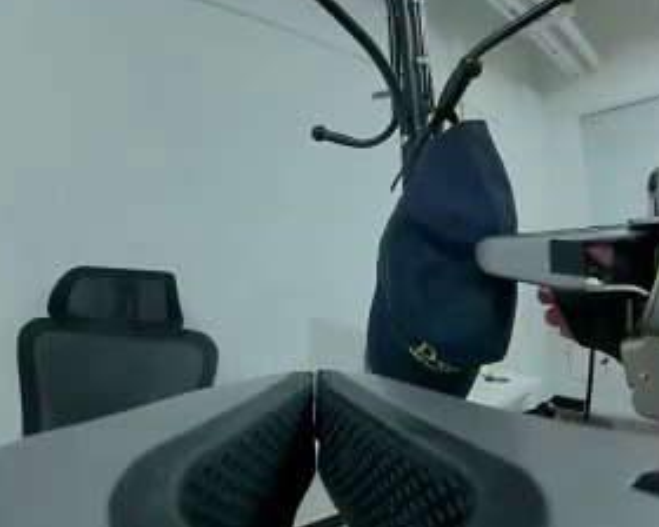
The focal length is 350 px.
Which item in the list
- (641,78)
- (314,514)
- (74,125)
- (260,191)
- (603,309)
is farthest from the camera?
(641,78)

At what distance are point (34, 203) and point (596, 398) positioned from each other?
3.840 meters

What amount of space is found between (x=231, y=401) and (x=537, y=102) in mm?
3764

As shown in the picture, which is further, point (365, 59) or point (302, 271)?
point (365, 59)

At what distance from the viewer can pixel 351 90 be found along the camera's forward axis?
5.334 ft

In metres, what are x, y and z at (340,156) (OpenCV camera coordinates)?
(0.050, -0.486, 1.566)

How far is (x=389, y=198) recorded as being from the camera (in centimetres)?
173.5

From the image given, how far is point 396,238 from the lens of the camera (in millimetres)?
284

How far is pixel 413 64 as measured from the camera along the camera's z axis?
384mm

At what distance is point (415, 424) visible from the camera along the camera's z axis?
83mm

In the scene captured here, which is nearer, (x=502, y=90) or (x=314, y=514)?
(x=314, y=514)

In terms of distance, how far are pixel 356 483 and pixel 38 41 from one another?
4.832ft

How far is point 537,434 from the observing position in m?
0.072

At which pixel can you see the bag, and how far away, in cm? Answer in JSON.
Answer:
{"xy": [441, 250], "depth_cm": 26.1}

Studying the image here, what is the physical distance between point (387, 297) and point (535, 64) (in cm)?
389.5

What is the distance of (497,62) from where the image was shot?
2.505 meters

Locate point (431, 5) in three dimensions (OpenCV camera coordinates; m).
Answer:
(0.748, -1.787, 2.052)

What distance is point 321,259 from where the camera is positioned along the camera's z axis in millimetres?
1501
